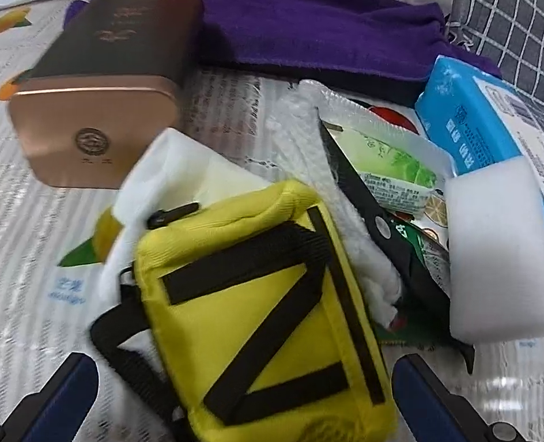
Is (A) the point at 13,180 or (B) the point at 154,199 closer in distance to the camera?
(B) the point at 154,199

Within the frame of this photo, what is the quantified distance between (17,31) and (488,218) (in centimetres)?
42.3

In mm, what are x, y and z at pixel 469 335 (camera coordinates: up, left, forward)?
(-47, -87, 131)

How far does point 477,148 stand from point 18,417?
253 millimetres

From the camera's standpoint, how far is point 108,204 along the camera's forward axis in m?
0.16

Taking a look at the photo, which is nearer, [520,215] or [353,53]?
[520,215]

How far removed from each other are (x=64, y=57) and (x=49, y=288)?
0.352 ft

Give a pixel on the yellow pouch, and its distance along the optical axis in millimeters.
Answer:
(269,323), 117 millimeters

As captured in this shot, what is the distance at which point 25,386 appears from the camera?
10.5 cm

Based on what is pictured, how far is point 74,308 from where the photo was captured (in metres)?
0.13

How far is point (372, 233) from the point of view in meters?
0.14

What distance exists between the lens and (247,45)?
0.23 m

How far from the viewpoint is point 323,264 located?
0.408 feet

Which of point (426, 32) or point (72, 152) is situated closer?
point (72, 152)

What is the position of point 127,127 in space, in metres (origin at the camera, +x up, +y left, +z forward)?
(0.041, 0.061, 0.139)

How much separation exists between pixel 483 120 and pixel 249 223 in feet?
0.56

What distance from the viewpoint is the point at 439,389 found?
3.25 inches

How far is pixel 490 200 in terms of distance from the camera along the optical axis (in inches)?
5.73
